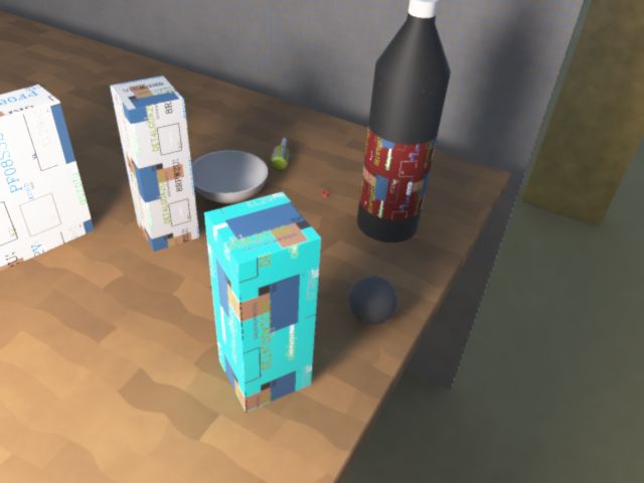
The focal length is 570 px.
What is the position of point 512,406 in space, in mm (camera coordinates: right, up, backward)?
(496, -428, -1472)

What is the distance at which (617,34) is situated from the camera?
170.7 cm

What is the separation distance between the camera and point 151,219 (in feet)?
2.315

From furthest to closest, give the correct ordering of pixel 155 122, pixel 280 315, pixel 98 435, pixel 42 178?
pixel 42 178 > pixel 155 122 > pixel 98 435 > pixel 280 315

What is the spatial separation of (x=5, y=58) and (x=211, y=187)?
64.3 centimetres

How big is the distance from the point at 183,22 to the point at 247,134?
449 mm

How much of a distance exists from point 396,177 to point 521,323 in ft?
3.786

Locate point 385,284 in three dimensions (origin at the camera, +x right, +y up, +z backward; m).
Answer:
(0.072, -0.048, -0.639)

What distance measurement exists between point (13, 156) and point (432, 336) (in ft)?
3.464

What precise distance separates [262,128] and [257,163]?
0.160 meters

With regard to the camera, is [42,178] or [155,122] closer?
[155,122]

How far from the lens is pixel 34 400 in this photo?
0.563m

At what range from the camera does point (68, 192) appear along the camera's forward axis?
0.708 m

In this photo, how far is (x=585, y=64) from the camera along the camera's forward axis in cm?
179.7

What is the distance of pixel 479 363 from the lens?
1571 millimetres

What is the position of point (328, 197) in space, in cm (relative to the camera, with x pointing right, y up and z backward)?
(1.0, 6.6, -85.1)

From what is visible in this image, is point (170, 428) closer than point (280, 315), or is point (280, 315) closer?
point (280, 315)

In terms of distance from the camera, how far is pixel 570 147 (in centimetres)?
196.6

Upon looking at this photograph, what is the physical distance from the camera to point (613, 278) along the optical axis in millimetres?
1871

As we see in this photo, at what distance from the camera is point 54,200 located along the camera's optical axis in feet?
2.296

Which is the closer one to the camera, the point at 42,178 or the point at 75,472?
the point at 75,472

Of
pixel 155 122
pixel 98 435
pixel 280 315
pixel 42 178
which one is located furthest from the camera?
pixel 42 178

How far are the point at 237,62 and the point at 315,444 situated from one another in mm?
934
